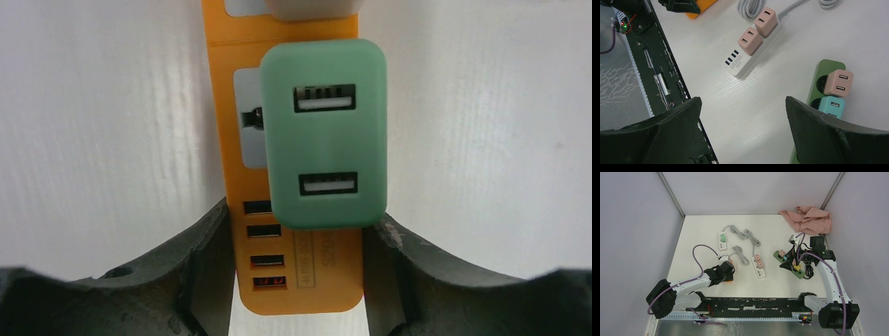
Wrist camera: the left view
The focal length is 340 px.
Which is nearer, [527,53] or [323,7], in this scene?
[323,7]

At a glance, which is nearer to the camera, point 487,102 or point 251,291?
point 251,291

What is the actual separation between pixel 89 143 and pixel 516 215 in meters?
0.208

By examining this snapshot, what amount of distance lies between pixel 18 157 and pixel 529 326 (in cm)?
17.5

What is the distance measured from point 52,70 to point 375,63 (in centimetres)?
12.6

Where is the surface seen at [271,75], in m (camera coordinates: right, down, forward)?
(-0.006, -0.022, 0.083)

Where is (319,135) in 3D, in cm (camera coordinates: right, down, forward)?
(0.6, -0.8, 8.7)

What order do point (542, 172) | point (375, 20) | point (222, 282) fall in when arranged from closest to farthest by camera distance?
point (222, 282) < point (375, 20) < point (542, 172)

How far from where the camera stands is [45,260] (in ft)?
0.510

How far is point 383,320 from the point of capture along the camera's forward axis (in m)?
0.098

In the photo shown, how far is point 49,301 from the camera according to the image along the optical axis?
40 mm

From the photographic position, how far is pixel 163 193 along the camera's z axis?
0.153 m

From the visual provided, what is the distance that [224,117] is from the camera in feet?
0.352

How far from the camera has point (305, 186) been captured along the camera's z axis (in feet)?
0.299

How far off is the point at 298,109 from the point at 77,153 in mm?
108

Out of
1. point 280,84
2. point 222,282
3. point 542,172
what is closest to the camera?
point 280,84

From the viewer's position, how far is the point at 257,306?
128mm

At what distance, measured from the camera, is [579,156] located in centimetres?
17.1

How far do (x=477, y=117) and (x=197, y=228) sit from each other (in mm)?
134

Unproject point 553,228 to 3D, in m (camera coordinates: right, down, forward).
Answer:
(0.140, 0.033, 0.182)

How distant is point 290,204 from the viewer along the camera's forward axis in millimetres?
93

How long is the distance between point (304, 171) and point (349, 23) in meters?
0.046
